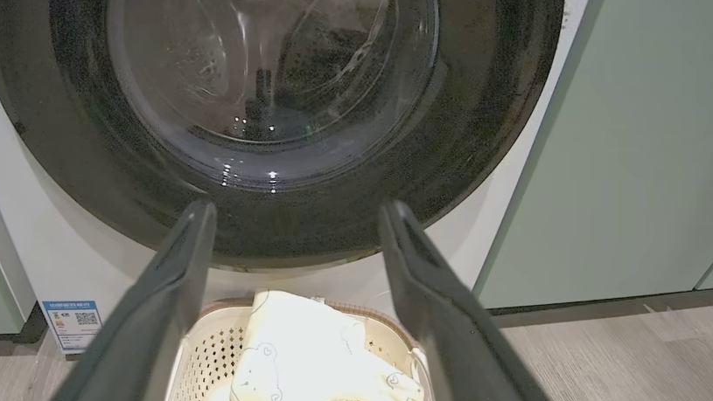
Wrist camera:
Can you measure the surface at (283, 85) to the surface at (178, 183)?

5.9 inches.

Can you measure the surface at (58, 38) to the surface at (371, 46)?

11.2 inches.

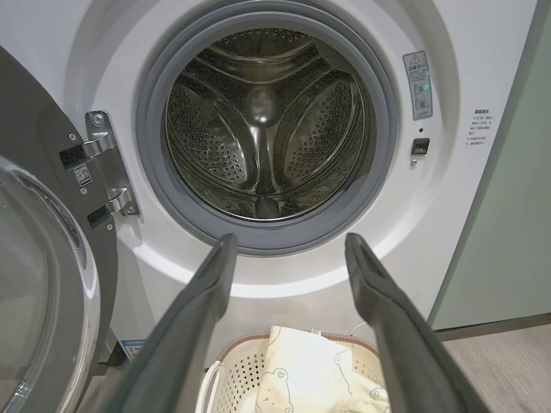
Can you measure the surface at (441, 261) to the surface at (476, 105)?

10.3 inches.

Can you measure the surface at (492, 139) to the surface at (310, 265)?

12.7 inches.

